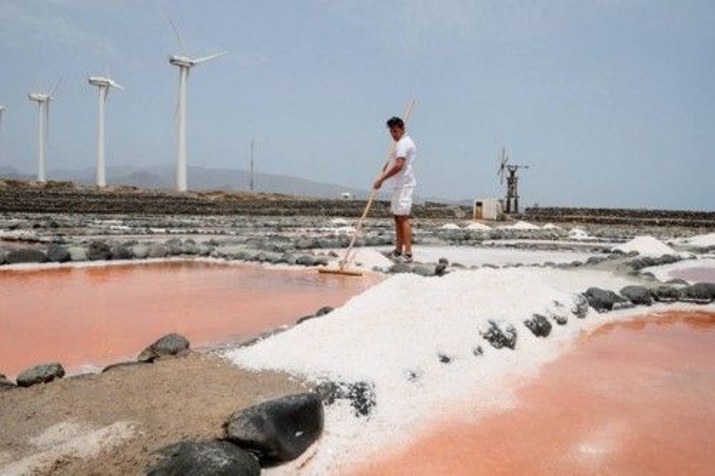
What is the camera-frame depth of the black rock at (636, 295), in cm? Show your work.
Edge pixels: (620, 294), (651, 296)
Real size across the line of sight ≈ 26.9 cm
Size in pixels = √((651 - 620)² + (296 - 294)²) = 31 px
Focal length ≈ 630 px
Distance from the camera = focal length · real size / size in pixels = 630 · 26.9 / 31 = 546.7 cm
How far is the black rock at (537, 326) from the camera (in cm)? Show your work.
Edge pixels: (531, 316), (548, 335)
Real size across the line of sight ≈ 16.7 cm
Size in pixels = √((548 - 531)² + (335 - 316)²) = 25 px
Distance from the camera = focal length · real size / size in pixels = 630 · 16.7 / 25 = 420.8 cm
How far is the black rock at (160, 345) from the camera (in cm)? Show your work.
Edge pixels: (137, 356), (190, 342)
Real size across the line of sight ≈ 26.7 cm
Size in pixels = √((190 - 137)² + (356 - 342)²) = 55 px
Distance from the camera = focal length · real size / size in pixels = 630 · 26.7 / 55 = 305.8 cm
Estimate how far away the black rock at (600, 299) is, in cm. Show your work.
Edge pixels: (586, 299), (622, 300)
Real size across the line of sight ≈ 29.0 cm
Size in pixels = √((622 - 586)² + (300 - 299)²) = 36 px
Distance from the camera = focal length · real size / size in pixels = 630 · 29.0 / 36 = 507.5 cm
